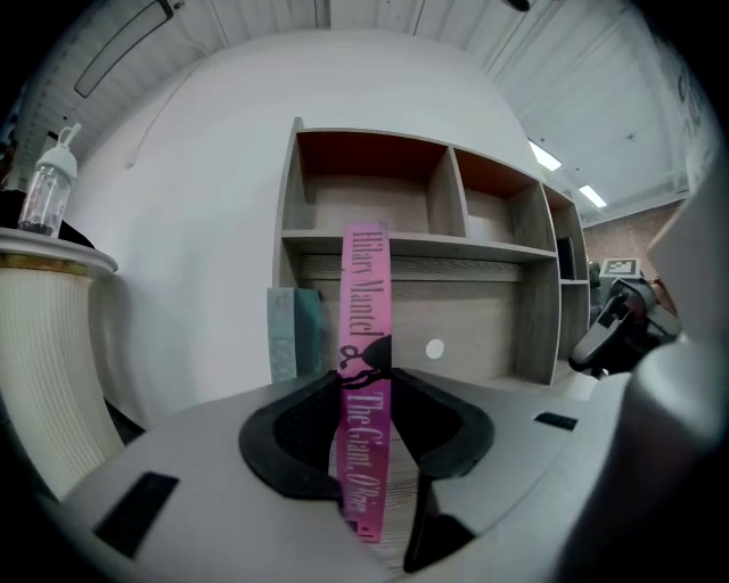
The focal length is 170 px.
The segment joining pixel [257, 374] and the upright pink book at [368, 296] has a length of 409 mm.
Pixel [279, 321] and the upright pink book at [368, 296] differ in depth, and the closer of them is the upright pink book at [368, 296].
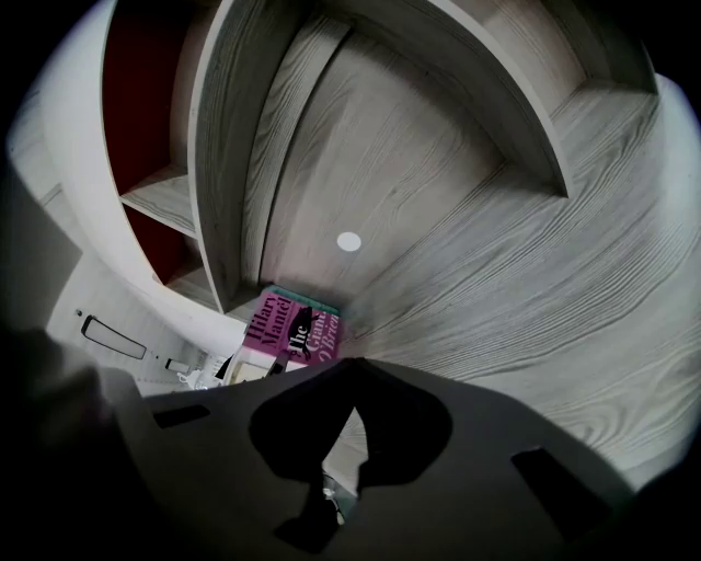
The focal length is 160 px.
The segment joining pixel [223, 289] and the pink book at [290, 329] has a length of 195 mm.
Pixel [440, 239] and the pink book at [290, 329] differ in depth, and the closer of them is pixel [440, 239].
